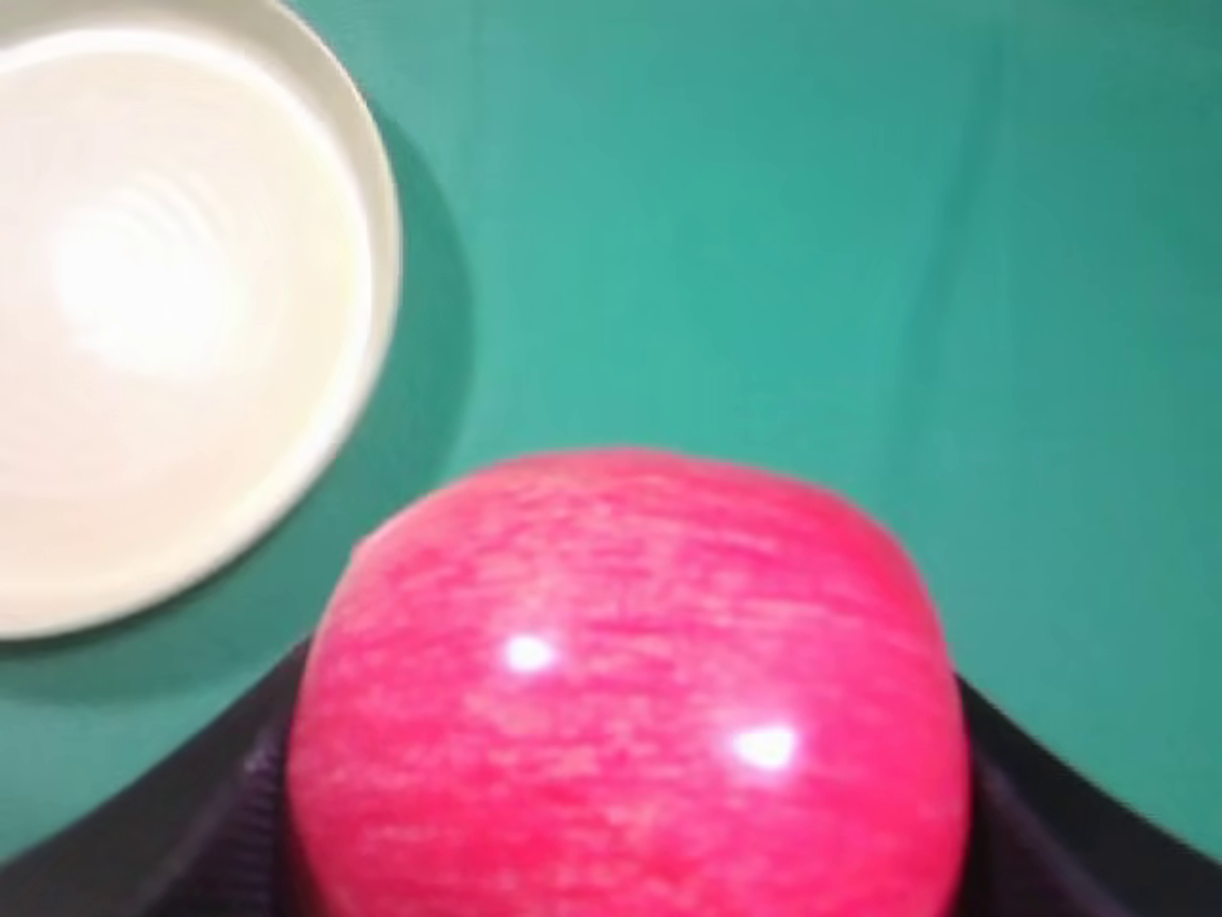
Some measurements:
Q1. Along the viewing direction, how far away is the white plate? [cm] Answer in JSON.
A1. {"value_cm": 24.8}

